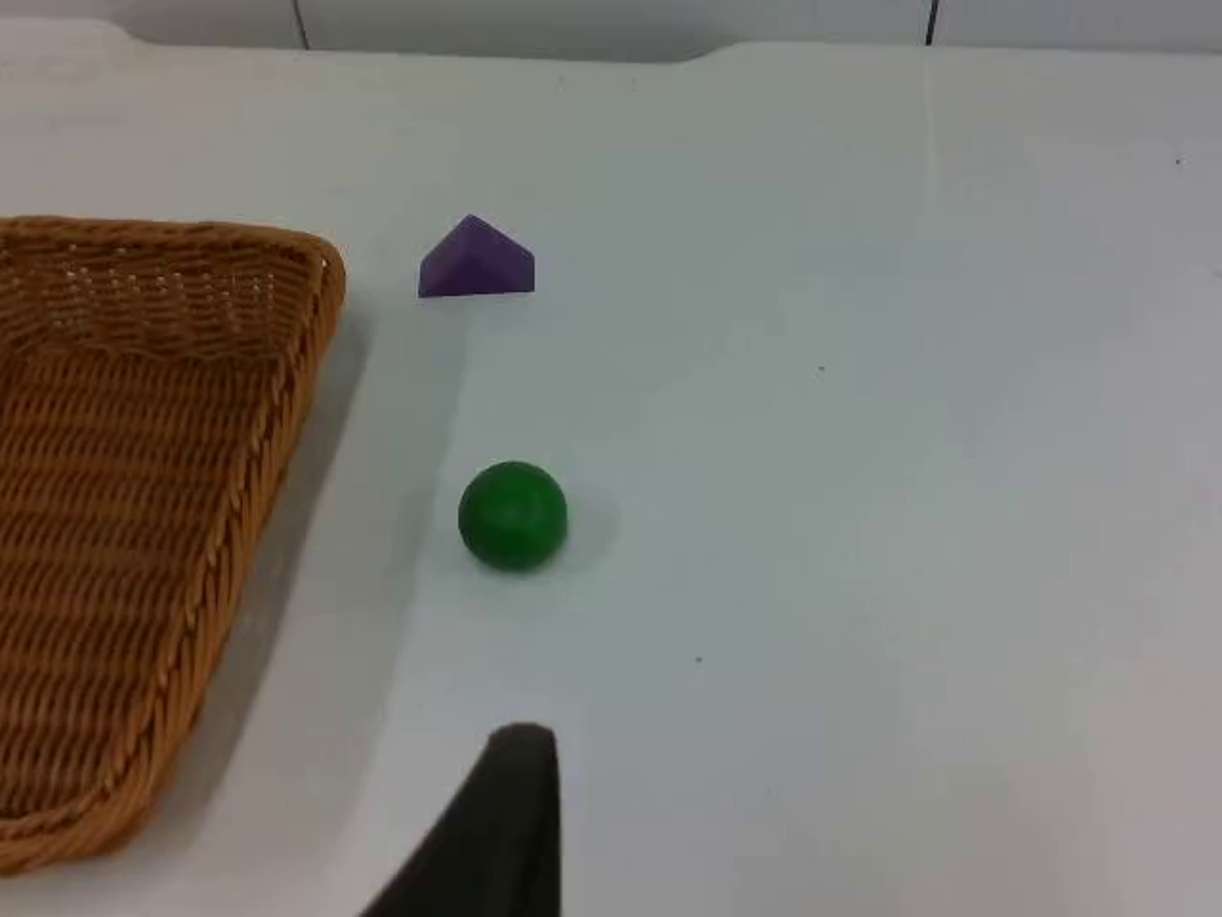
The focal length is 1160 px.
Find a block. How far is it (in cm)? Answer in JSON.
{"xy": [474, 258], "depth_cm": 57.3}
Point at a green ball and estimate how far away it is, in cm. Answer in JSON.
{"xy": [510, 518], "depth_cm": 44.7}
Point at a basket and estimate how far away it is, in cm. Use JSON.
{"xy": [115, 478], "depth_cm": 50.7}
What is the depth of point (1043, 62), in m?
0.72
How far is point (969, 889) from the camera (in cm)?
37.9
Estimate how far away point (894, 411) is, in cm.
52.4
